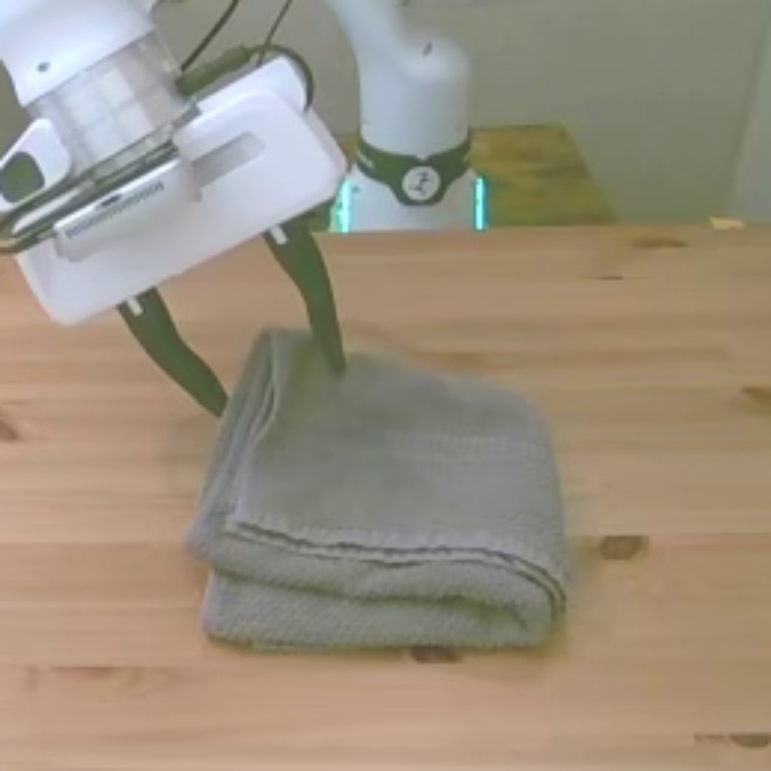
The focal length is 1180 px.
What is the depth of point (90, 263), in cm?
69.2
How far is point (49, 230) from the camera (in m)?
0.692
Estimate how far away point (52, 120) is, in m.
0.636
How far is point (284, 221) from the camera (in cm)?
66.3
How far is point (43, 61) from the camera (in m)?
0.624
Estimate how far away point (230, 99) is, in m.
0.635
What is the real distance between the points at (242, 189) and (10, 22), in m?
0.151
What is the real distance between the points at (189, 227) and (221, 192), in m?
0.029
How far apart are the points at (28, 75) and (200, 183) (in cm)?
10.9
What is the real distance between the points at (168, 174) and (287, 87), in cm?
8.2
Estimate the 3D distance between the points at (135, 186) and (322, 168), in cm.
10.9
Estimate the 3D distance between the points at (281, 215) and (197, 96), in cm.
8.0
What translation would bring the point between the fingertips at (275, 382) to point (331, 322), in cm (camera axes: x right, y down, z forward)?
3.2, -3.6, -2.8
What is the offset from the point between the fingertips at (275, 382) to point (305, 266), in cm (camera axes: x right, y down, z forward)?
1.6, -6.8, -4.7
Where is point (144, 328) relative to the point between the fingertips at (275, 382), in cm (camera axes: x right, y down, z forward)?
-7.9, -3.3, -0.8
